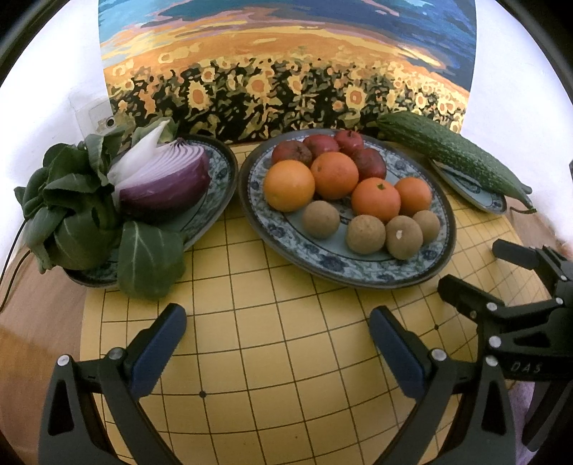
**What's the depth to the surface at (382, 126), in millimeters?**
186 mm.

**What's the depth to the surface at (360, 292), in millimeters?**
122 mm.

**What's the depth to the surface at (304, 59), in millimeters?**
162 mm.

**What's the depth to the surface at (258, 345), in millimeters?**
105 mm.

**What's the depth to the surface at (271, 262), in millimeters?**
134 mm.

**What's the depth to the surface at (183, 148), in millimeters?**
126 mm.

